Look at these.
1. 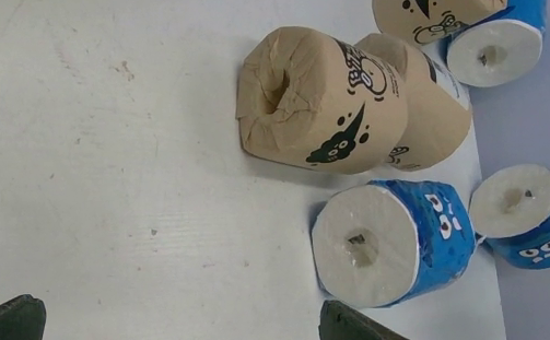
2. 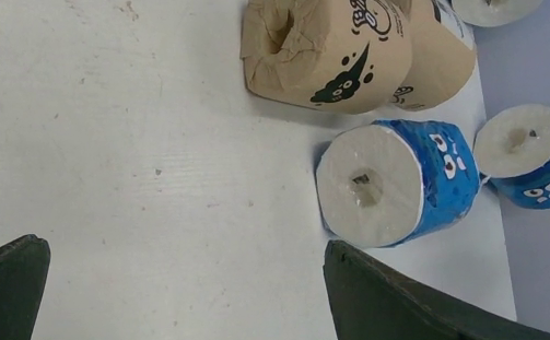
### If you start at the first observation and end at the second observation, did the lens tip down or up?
down

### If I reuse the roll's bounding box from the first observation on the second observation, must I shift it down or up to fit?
up

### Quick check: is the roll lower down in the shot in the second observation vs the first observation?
no

